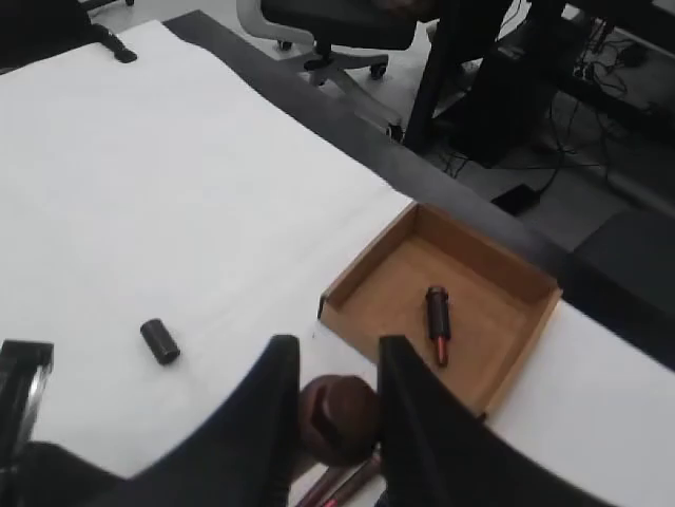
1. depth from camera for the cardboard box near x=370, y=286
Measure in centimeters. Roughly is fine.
Somewhere near 48 centimeters.
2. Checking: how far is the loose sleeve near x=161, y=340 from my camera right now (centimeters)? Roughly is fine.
About 40 centimeters from the camera.
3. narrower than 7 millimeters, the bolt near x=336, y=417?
no
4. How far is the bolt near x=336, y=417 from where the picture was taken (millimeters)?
Estimated at 107 millimeters.
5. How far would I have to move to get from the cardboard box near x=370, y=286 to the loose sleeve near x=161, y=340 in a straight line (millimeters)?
It's about 184 millimeters.
